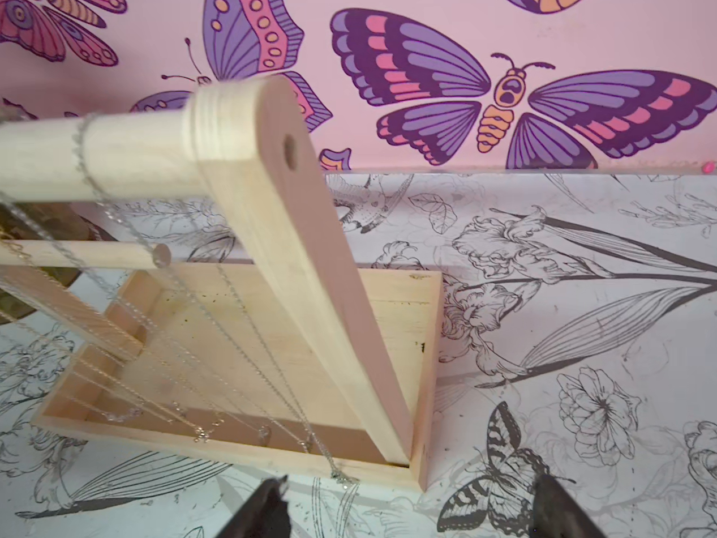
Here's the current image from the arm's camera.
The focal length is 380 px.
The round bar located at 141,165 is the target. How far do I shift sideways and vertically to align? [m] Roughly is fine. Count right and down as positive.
(-0.06, -0.07)
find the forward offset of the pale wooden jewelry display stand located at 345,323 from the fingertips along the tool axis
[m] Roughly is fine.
0.04
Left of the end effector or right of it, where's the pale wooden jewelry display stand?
left
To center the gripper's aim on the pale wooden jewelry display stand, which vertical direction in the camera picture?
up
